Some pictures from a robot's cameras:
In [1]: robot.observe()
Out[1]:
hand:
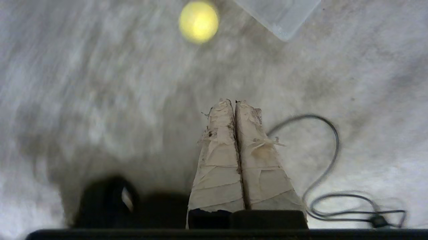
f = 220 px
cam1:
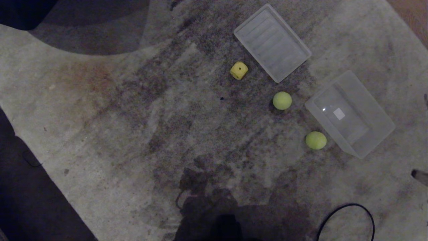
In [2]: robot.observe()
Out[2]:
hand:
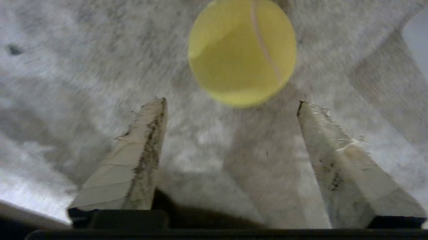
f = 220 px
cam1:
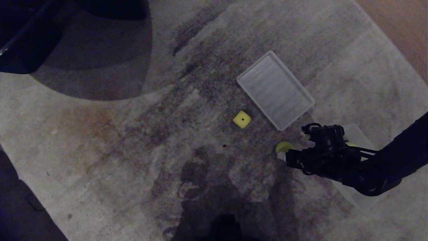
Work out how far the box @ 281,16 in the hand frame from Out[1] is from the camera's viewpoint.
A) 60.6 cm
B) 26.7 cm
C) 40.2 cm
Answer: C
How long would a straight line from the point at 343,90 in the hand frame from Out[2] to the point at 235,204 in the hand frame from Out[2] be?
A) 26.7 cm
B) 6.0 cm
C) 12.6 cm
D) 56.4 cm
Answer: A
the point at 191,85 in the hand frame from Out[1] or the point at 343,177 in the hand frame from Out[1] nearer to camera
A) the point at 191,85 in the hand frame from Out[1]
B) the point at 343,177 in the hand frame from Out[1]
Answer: A
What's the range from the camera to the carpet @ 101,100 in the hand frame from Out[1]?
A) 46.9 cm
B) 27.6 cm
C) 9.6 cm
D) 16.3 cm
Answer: A
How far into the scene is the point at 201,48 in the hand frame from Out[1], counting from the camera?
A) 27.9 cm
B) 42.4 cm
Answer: B
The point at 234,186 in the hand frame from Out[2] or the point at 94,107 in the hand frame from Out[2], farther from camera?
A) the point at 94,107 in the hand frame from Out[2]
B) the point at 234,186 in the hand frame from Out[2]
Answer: B
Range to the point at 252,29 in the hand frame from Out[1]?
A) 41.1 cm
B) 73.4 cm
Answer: A
